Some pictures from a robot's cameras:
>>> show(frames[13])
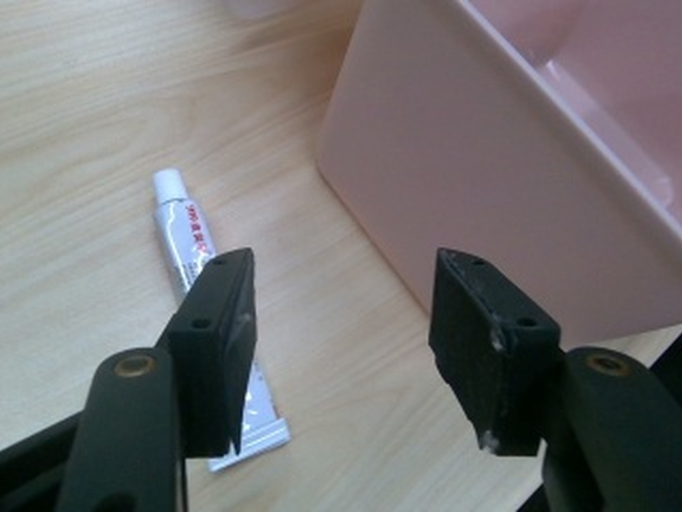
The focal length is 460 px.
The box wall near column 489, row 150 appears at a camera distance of 5.9 in.
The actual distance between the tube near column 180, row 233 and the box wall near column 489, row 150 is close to 5.0 in.
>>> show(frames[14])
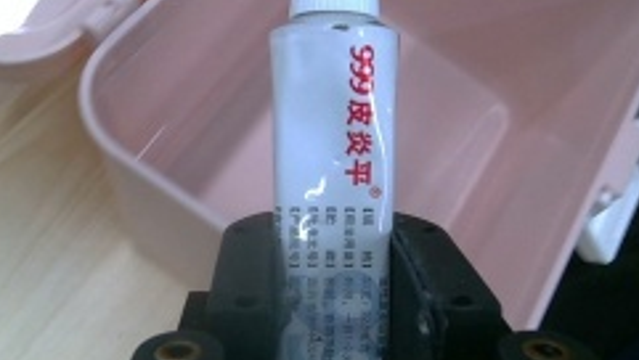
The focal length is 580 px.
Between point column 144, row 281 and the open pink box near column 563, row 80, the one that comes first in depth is point column 144, row 281.
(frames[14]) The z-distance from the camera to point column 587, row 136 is 9.6 in.
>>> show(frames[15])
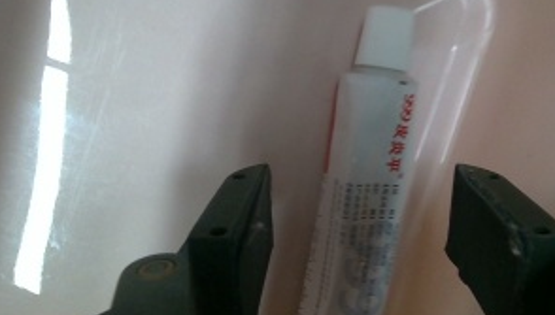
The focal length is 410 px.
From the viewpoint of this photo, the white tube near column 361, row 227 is 4.6 in away.
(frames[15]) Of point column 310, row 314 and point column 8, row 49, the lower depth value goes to point column 8, row 49.
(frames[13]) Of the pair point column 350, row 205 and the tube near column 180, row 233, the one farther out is point column 350, row 205.
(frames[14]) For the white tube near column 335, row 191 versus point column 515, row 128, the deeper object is point column 515, row 128.
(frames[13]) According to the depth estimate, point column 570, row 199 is 5.3 in from the camera.
